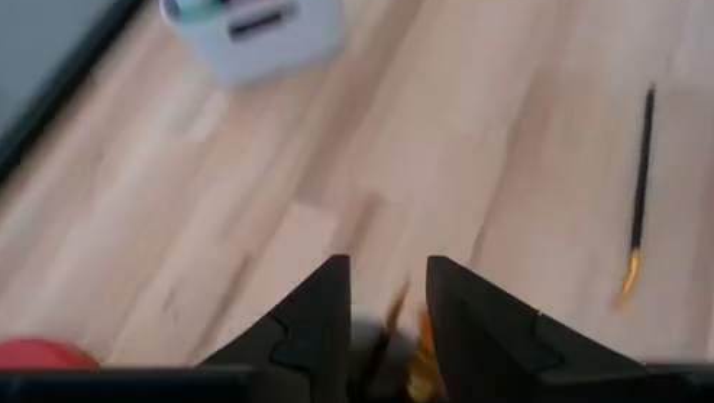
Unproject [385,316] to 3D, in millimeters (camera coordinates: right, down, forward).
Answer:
(18, 74, 302)

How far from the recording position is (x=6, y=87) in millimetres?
1703

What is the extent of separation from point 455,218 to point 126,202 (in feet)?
0.843

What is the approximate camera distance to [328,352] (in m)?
0.071

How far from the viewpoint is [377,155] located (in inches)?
13.95

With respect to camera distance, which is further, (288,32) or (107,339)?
(288,32)

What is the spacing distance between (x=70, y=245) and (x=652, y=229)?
419 millimetres

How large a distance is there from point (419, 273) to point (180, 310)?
168 mm

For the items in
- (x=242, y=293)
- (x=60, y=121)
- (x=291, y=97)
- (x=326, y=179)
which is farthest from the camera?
(x=60, y=121)

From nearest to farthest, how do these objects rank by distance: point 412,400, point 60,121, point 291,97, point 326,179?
point 412,400, point 326,179, point 291,97, point 60,121

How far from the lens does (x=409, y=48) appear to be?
1.292 feet

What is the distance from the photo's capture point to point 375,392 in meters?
0.284

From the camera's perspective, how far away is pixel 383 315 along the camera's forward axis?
30.3 cm

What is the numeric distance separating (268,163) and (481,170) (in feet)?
0.528

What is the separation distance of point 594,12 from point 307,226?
28.8 cm

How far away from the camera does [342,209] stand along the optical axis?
1.114 ft

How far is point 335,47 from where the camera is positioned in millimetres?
400

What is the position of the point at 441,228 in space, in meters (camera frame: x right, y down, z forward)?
(0.057, 0.018, 0.322)

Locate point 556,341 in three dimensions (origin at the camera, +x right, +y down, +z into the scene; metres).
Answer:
(0.028, 0.019, 0.066)

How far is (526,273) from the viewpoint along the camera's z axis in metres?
0.301

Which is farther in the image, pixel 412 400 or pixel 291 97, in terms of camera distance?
pixel 291 97

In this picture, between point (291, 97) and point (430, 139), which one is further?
point (291, 97)

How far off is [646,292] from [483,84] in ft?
0.604
